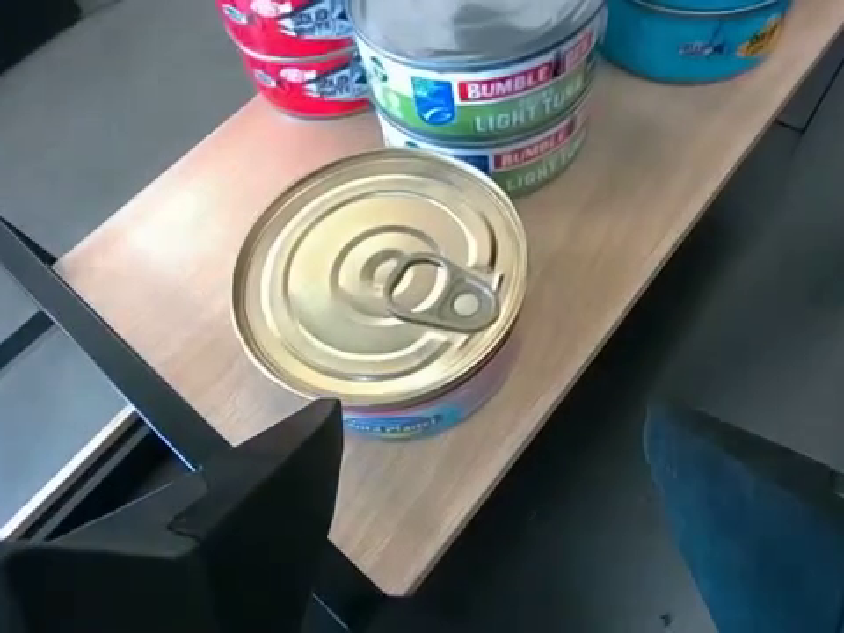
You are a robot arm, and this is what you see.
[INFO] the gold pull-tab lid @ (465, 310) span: 3.1 centimeters.
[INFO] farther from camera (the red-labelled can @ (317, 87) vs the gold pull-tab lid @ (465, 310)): The red-labelled can.
